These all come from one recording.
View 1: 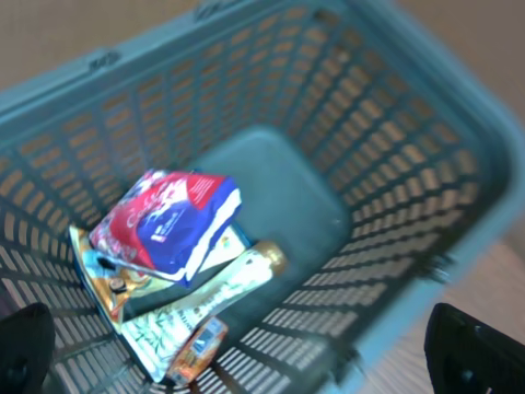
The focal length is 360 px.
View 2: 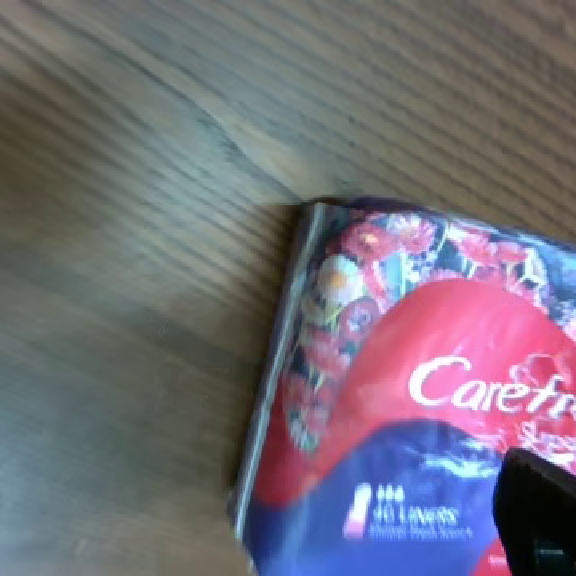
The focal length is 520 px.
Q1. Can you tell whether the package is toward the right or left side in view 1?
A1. Left

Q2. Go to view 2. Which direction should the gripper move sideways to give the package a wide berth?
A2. Left

